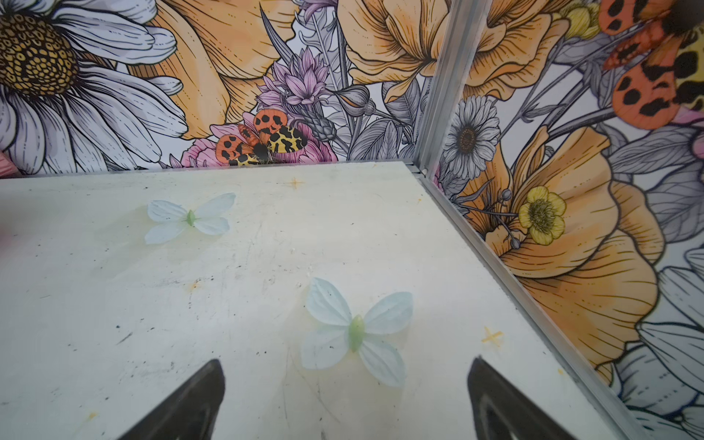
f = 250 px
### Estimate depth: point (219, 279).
245 mm or so.

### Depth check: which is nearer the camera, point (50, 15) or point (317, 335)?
Point (317, 335) sits closer.

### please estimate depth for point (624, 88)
217 mm from the camera.

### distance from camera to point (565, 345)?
Approximately 264 mm.

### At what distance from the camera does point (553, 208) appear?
Somewhere near 283 mm.

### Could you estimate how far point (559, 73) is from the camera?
That's 265 mm.

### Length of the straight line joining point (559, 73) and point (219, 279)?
The distance is about 410 mm.

